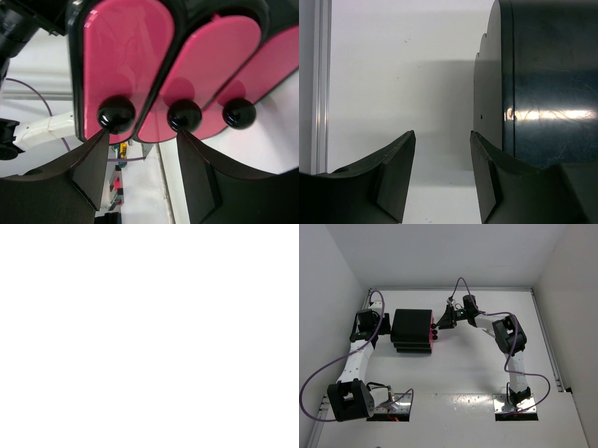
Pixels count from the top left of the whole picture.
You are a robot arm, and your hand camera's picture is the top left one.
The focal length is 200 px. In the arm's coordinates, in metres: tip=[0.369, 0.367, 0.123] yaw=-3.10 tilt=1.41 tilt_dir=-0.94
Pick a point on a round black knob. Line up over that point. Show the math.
Round black knob: pixel (117, 114)
Where the gripper would land: (280, 130)
Offset right in the picture ≈ -0.005 m
Offset up in the picture ≈ 0.014 m
Picture right, in the arm's axes = (cos(yaw), sin(yaw)) = (cos(-3.10), sin(-3.10)) = (-0.999, -0.042)
Picture up, in the arm's axes = (-sin(yaw), cos(yaw)) = (0.042, -0.999)
Move = offset right × picture right + offset up × picture up = -0.005 × (-0.999, -0.042) + 0.014 × (0.042, -0.999) = (0.006, -0.014) m
New position = tip + move = (0.369, 0.367) + (0.006, -0.014) = (0.375, 0.353) m
Length of the move = √(0.006² + (-0.014)²) = 0.015 m
Lined up before moving (within 0.02 m)? 0.015 < 0.02, so yes
